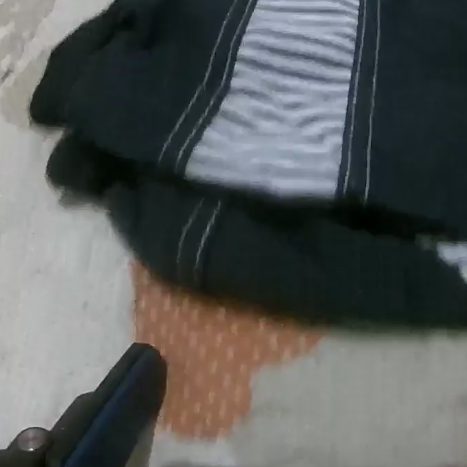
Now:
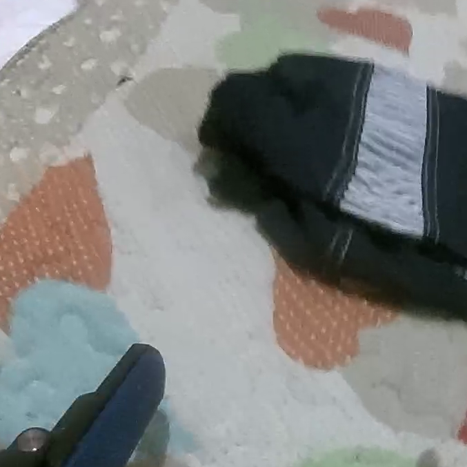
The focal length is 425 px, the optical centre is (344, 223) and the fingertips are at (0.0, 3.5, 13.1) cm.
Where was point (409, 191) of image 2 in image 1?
[327, 115]
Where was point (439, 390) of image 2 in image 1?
[402, 458]
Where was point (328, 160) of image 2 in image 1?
[177, 106]
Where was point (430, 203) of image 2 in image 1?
[359, 135]
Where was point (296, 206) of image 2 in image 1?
[136, 188]
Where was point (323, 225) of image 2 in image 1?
[171, 209]
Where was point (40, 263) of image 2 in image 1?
out of view
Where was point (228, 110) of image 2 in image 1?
[60, 74]
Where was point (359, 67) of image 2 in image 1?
out of view
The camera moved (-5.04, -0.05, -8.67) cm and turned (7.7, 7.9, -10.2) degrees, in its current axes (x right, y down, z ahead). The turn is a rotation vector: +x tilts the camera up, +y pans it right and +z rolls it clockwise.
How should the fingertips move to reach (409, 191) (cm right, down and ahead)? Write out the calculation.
Same point in image 1: (327, 115)
Lens distortion: small
With the camera's turn undone = (327, 115) rotated by (-7.7, -7.9, 10.2) degrees = (283, 167)
Shift in x = 283 - 409 = -126 px
Pixels from centre = 283 - 344 = -61 px
Depth = (focal length * move right - pixels from centre * move ahead) / shift = (425 * (-5.04) - (-61) * (-8.67)) / (-126) = (-2142 - 528.87) / (-126) = -2670.87 / (-126) = 21.2 cm
Right of the camera = (x - centre x) * depth / focal length = (409 - 344) * 21.2 / 425 = 3.2 cm
Down from the camera = (y - centre y) * depth / focal length = (191 - 223) * 21.2 / 425 = -1.6 cm
From the fingertips = (right, down, depth) - fingertips = (3.2, -1.6, 21.2) - (0.0, 3.5, 13.1) = (3.2, -5.1, 8.1) cm
Between the fingers? no
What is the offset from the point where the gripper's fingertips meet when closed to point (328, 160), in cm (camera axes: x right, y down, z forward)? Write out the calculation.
Same point in image 1: (177, 106)
Lens distortion: large, but it has little effect on this depth
With the camera's turn undone = (177, 106) rotated by (-7.7, -7.9, 10.2) degrees = (132, 127)
Shift in x = 132 - 328 = -196 px
Pixels from centre = 132 - 344 = -212 px
Depth = (focal length * move right - pixels from centre * move ahead) / shift = (425 * (-5.04) - (-212) * (-8.67)) / (-196) = (-2142 - 1838.04) / (-196) = -3980.04 / (-196) = 20.3 cm
Right of the camera = (x - centre x) * depth / focal length = (328 - 344) * 20.3 / 425 = -0.8 cm
Down from the camera = (y - centre y) * depth / focal length = (160 - 223) * 20.3 / 425 = -3.0 cm
From the fingertips = (right, down, depth) - fingertips = (-0.8, -3.0, 20.3) - (0.0, 3.5, 13.1) = (-0.8, -6.5, 7.2) cm
Between the fingers? no
